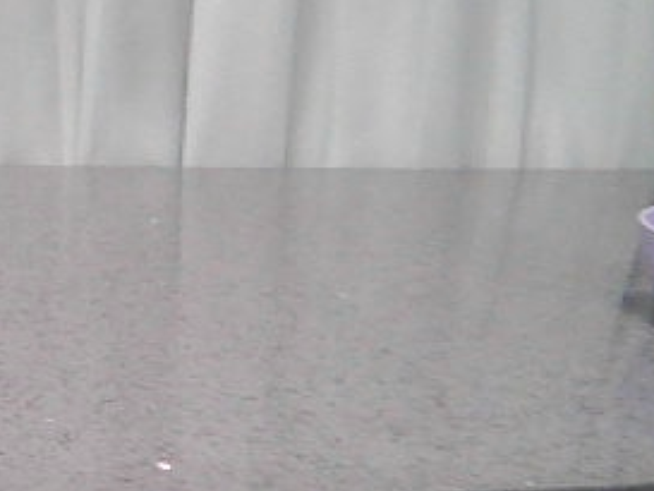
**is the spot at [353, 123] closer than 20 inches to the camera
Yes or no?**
No

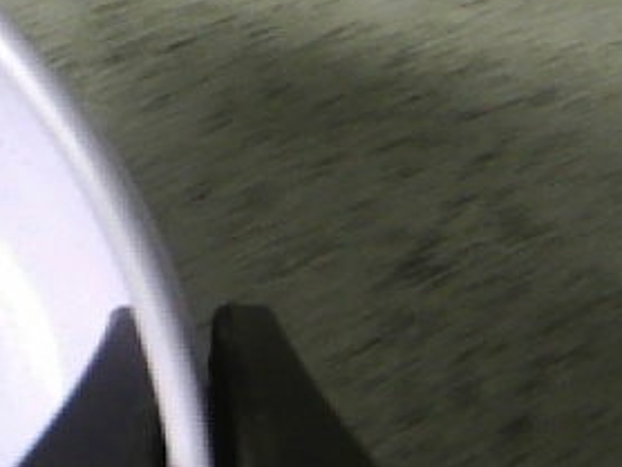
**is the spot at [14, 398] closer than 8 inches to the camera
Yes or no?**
Yes

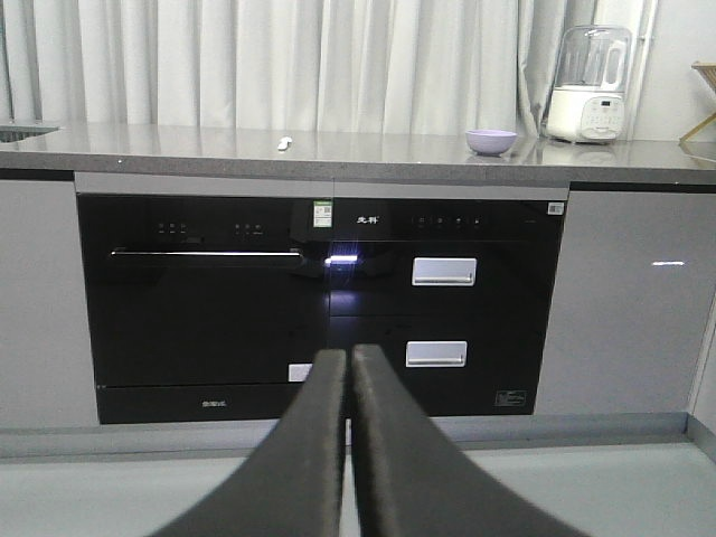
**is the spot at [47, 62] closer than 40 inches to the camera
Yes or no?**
No

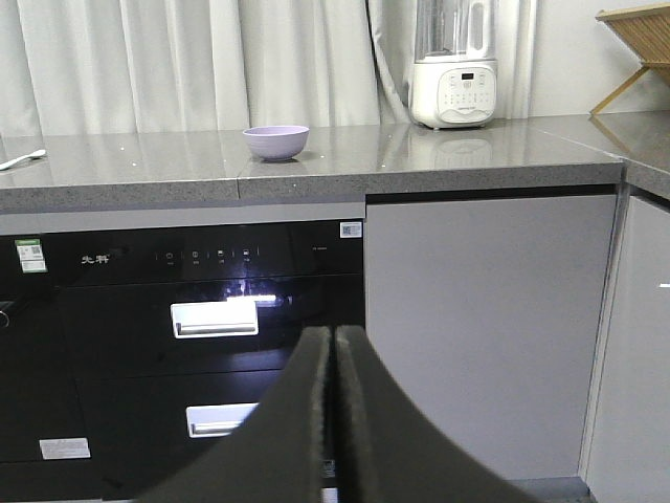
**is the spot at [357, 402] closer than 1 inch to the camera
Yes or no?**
No

